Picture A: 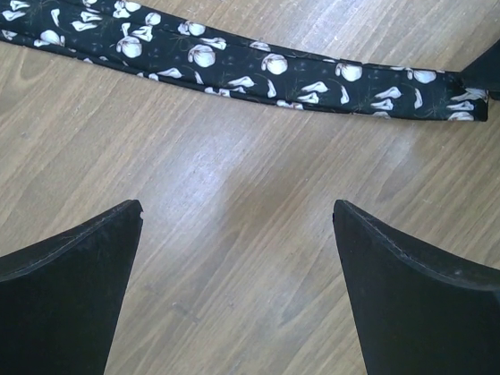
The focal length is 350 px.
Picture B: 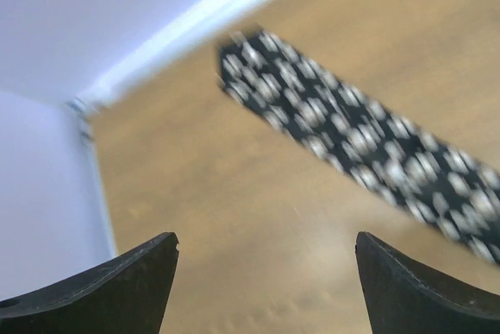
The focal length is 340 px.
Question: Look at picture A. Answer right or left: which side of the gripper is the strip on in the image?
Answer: Left

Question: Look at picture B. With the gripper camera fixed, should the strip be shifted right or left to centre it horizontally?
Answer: Left

